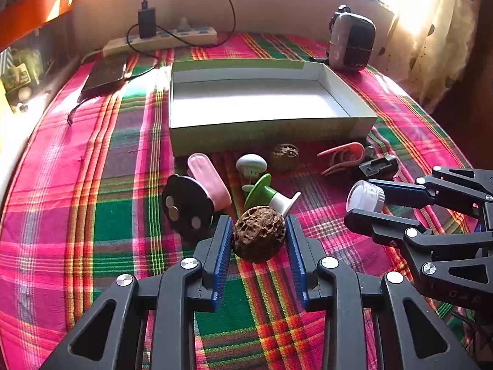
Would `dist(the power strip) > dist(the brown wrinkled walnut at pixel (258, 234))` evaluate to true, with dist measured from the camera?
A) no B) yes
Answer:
B
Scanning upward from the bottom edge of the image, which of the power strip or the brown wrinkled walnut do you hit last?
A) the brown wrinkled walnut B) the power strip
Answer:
B
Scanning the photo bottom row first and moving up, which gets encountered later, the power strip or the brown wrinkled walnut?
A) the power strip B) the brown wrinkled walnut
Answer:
A
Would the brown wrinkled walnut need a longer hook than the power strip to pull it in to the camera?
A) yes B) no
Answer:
B
